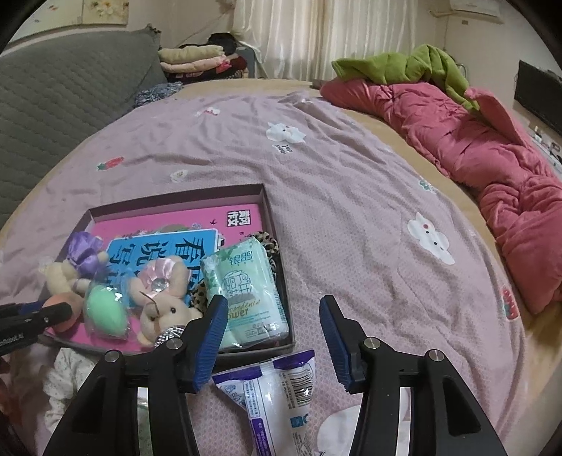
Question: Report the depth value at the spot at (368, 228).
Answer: Around 28.4 cm

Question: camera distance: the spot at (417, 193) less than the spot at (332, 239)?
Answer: No

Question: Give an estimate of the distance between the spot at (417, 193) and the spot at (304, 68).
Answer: Around 250.2 cm

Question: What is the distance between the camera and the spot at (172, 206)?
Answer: Around 29.9 cm

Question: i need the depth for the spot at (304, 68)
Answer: Around 210.5 cm

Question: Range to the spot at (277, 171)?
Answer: Around 35.8 cm

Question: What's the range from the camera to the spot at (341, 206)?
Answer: Around 31.1 cm

